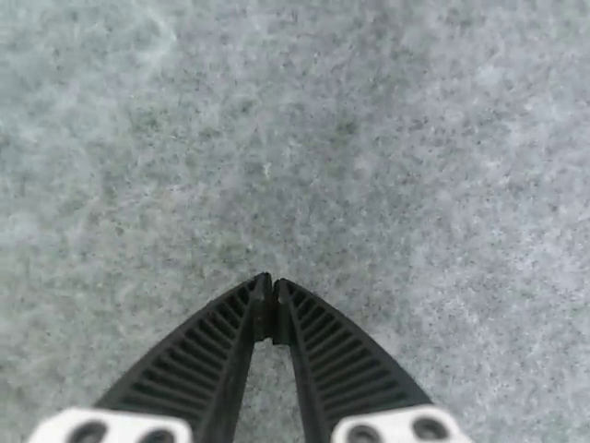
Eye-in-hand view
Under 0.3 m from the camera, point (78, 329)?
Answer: yep
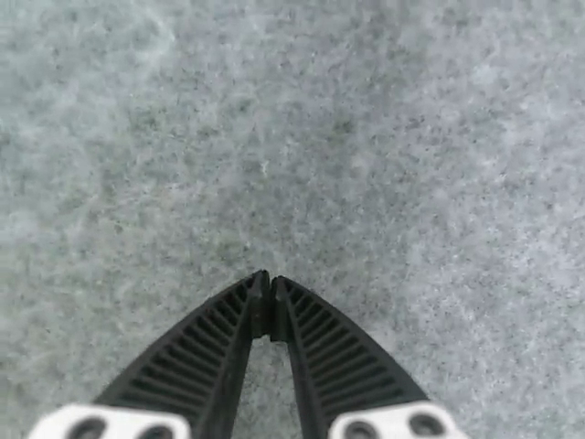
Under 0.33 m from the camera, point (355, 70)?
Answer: yep
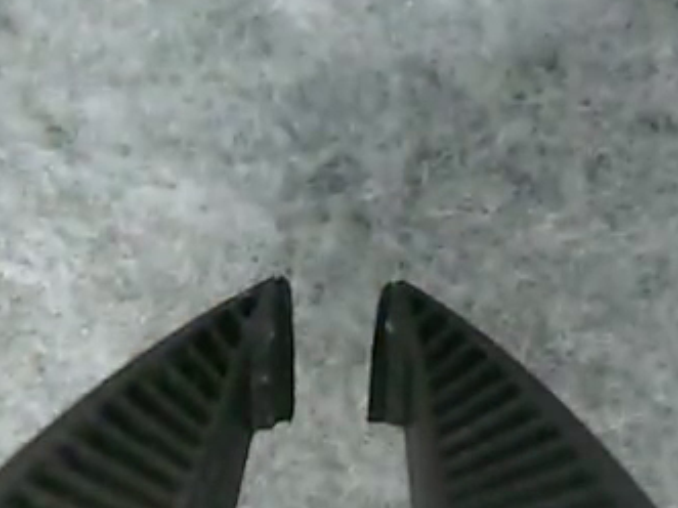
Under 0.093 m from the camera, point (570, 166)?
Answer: nope
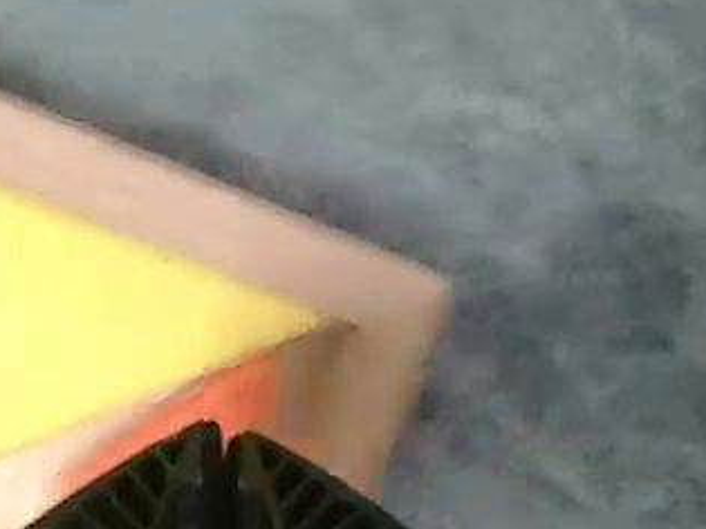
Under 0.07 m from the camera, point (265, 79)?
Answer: nope
